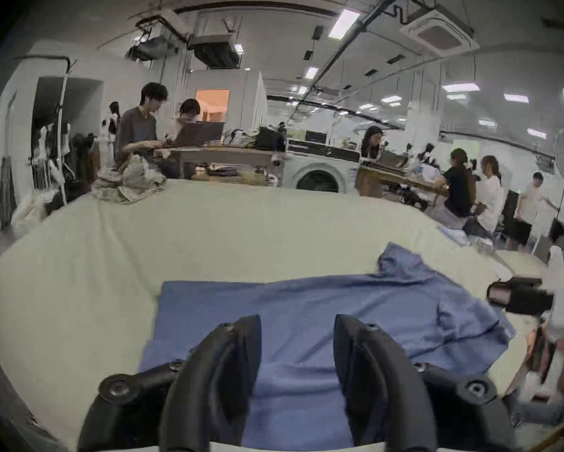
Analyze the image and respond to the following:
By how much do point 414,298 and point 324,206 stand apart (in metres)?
0.570

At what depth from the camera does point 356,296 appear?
1.060 feet

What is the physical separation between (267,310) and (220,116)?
6.424 metres

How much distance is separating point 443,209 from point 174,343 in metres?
1.910

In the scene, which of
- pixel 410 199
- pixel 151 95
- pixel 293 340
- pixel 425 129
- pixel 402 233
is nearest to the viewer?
pixel 293 340

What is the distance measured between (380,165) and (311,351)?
1.607 m

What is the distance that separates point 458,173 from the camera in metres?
1.128

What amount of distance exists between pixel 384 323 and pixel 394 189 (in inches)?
199.57

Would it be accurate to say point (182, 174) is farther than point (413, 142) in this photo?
No

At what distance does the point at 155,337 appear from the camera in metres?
0.196

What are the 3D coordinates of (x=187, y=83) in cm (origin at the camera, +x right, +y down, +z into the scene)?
(-300.6, -444.0, 447.5)

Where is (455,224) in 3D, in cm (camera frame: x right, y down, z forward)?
(150.5, -2.3, 121.6)

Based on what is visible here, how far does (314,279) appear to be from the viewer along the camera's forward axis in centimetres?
35.7

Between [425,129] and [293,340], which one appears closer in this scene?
[293,340]

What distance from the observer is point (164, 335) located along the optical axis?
0.671 feet

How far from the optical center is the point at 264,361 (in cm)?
20.1

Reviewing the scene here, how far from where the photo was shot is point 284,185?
1434mm

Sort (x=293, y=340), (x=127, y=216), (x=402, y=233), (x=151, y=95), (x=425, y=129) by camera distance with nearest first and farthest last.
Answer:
(x=293, y=340) < (x=127, y=216) < (x=402, y=233) < (x=151, y=95) < (x=425, y=129)

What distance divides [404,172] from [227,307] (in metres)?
1.791

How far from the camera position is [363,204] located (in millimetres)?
957

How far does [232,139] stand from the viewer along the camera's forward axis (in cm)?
136.3

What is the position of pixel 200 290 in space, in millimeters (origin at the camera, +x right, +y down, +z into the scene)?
(-138, 106, 292)

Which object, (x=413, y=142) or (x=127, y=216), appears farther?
(x=413, y=142)
